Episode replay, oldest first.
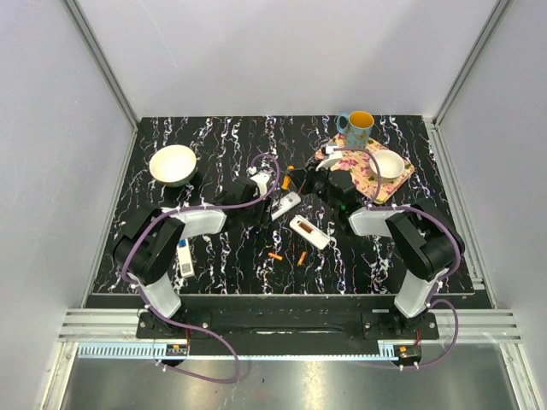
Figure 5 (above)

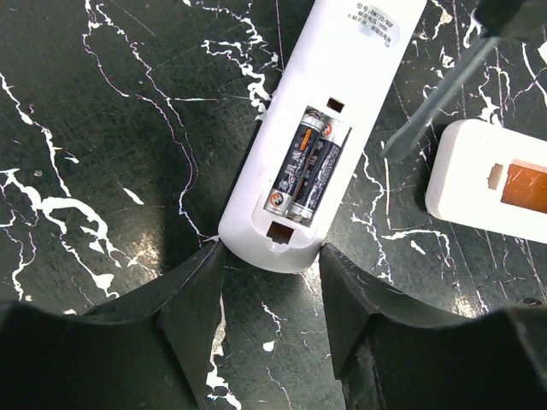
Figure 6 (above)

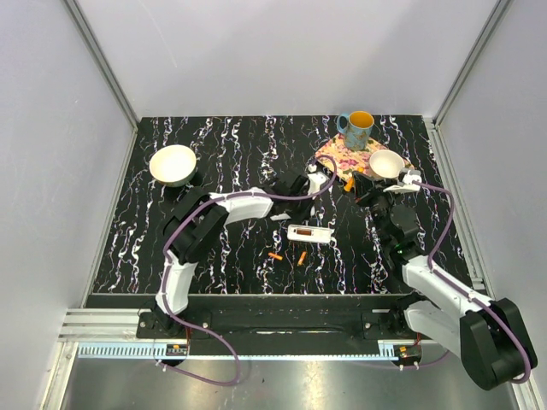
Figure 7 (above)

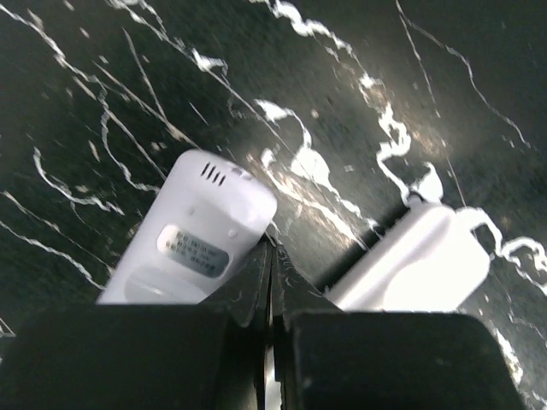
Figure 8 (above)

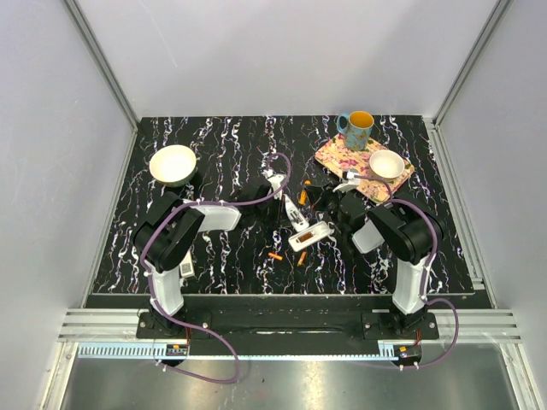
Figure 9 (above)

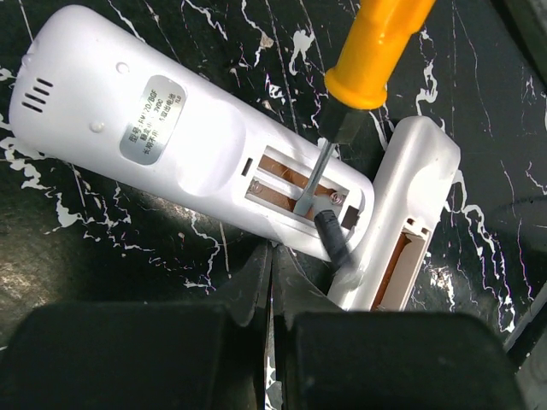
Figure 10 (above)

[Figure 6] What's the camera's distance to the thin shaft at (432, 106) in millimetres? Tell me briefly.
163mm from the camera.
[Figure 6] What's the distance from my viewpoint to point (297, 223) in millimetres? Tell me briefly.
I'd estimate 139mm.
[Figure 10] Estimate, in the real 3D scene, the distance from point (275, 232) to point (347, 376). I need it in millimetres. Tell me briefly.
I'd say 106mm.
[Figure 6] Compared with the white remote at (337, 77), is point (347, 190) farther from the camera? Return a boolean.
true
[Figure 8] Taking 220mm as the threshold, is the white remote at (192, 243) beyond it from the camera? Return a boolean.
false
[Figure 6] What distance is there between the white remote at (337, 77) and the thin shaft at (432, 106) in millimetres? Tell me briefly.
I'd say 61mm.
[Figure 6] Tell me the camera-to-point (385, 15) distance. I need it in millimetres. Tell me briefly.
That's 131mm.
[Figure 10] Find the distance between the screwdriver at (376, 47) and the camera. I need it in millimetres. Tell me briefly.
Depth: 85mm.
